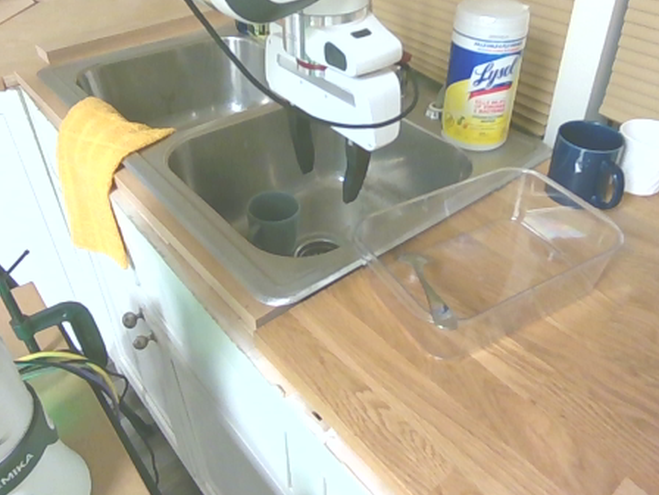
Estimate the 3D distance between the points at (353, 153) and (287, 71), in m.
0.12
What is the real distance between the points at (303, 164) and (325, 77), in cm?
14.7
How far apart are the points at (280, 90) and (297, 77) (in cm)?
4.9
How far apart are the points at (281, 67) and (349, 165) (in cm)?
13.9
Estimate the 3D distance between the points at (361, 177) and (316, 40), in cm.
16.8
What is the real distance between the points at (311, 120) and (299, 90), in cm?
5.4
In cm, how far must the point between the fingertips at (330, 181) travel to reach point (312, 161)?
4.1
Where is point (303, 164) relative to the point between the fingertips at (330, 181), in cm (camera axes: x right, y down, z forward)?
-3.3, -2.2, 1.5
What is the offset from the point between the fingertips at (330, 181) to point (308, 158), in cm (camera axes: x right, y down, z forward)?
-2.8, -3.0, 1.5
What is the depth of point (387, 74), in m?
0.56
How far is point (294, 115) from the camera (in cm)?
69.1
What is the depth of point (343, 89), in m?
0.58
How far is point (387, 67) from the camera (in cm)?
55.4
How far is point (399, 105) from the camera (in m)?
0.57
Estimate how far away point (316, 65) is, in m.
0.59
